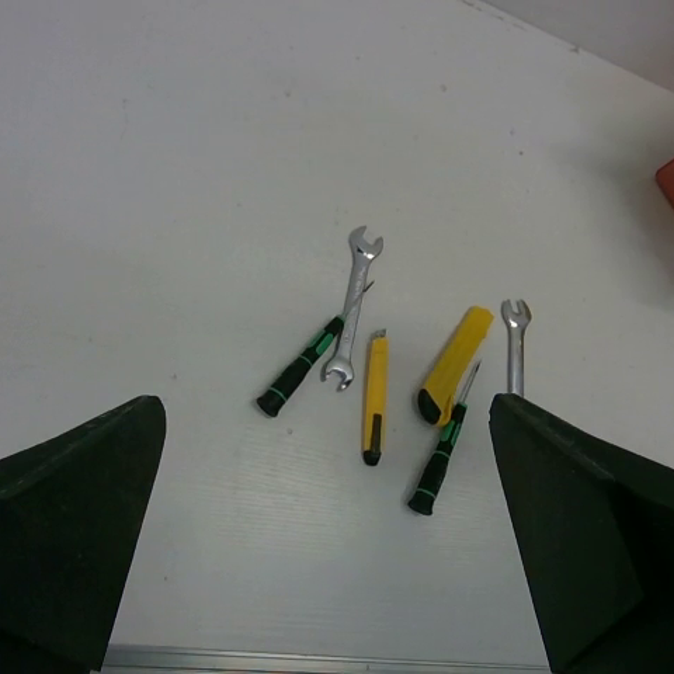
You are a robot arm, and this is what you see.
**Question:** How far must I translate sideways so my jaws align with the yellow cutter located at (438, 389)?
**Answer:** Right: 0.079 metres.

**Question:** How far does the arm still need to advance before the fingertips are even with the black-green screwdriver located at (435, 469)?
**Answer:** 0.109 metres.

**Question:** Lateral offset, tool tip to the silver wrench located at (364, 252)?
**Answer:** Right: 0.020 metres.

